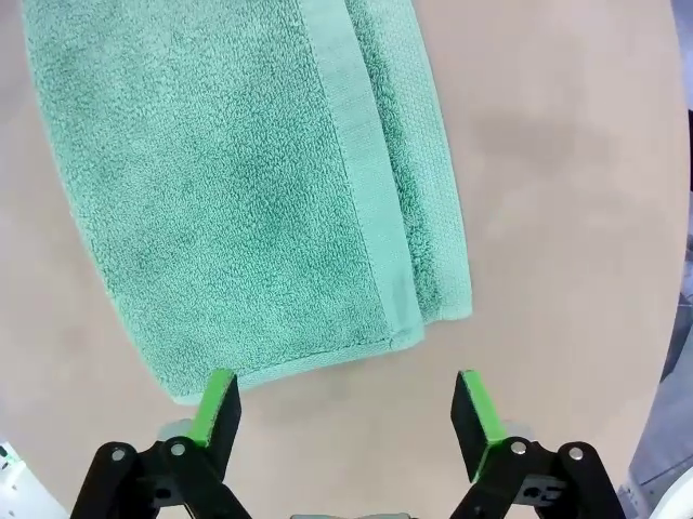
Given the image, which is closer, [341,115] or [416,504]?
[341,115]

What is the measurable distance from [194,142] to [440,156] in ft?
0.367

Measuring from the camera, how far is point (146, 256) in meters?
0.183

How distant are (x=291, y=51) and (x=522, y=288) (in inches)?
6.43

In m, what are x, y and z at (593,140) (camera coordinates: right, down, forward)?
(0.126, -0.066, 0.165)

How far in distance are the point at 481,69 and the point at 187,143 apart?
13.8 cm

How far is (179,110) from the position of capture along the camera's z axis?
0.515 feet

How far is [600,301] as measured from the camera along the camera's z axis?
0.200 metres

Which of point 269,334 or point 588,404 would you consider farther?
point 588,404

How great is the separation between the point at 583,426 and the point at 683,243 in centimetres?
15.2

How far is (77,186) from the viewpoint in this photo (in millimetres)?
168

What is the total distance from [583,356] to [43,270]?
0.340 m

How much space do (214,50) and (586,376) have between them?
28.7 centimetres

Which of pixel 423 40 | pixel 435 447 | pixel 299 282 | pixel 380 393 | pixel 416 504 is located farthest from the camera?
pixel 416 504

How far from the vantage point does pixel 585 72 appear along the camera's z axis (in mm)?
152

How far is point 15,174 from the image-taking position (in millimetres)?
163

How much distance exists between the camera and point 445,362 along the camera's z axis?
21.2 centimetres

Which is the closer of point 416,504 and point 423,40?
point 423,40

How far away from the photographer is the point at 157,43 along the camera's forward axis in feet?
0.474

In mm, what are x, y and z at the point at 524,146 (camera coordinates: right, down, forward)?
(84, -58, 167)

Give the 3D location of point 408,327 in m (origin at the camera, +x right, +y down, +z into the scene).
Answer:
(0.032, 0.031, 0.201)

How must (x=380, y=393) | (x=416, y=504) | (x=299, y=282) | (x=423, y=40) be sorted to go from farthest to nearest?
1. (x=416, y=504)
2. (x=380, y=393)
3. (x=299, y=282)
4. (x=423, y=40)

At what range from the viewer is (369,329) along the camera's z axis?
0.657 feet
